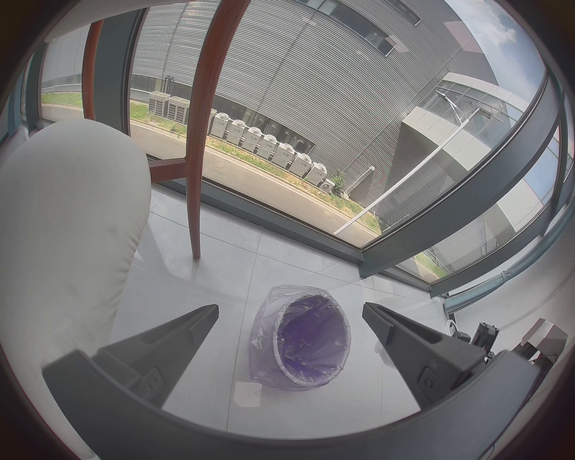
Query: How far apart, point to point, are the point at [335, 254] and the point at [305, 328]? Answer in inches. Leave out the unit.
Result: 20
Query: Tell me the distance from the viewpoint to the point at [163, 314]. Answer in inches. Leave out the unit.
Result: 14
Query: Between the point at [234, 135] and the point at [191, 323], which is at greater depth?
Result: point at [234, 135]
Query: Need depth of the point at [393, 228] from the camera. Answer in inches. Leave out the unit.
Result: 30
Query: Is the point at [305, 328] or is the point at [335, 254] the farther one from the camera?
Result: point at [335, 254]
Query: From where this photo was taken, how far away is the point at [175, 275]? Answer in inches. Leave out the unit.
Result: 17
